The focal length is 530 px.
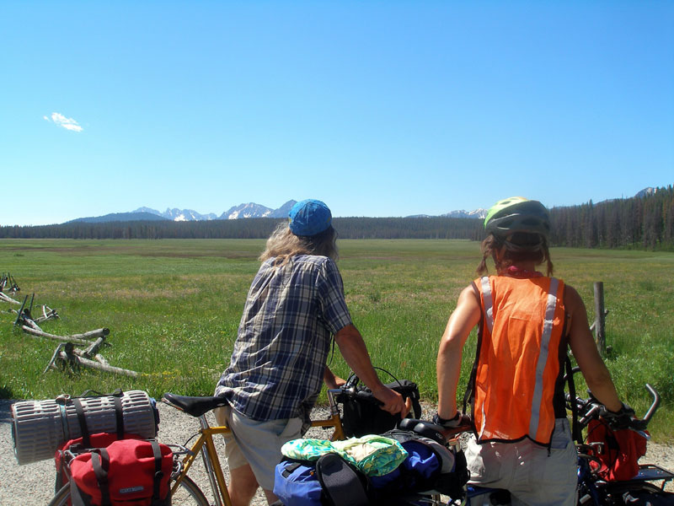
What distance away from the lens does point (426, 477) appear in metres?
1.69

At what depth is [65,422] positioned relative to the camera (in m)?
2.42

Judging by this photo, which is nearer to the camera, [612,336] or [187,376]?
[187,376]

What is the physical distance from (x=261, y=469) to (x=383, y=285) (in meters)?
29.6

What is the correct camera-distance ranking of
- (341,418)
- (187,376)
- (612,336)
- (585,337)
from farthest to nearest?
1. (612,336)
2. (187,376)
3. (341,418)
4. (585,337)

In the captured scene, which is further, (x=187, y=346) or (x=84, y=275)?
(x=84, y=275)

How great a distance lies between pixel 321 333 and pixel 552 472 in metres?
1.18

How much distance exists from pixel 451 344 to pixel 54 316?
16222mm

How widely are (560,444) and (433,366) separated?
5216mm

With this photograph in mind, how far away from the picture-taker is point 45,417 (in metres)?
2.40

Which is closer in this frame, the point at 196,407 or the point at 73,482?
the point at 73,482

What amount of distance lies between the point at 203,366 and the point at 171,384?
1.07 metres

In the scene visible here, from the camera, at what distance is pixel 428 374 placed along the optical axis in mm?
6898

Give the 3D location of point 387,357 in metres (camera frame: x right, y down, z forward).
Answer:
(0.72, 1.51, 7.72)

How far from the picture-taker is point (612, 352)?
29.0 ft

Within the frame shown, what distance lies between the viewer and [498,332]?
6.55 ft

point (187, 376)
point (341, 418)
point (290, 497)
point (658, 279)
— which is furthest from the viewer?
point (658, 279)

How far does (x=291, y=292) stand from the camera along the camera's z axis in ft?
8.48

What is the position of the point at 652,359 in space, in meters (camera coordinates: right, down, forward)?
(4.21, 1.42, 7.14)

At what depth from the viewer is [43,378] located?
7.46 meters

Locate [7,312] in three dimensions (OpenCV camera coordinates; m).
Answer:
(-10.40, 1.87, 16.86)

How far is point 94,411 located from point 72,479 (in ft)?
1.55

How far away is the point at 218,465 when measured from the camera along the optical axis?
270cm
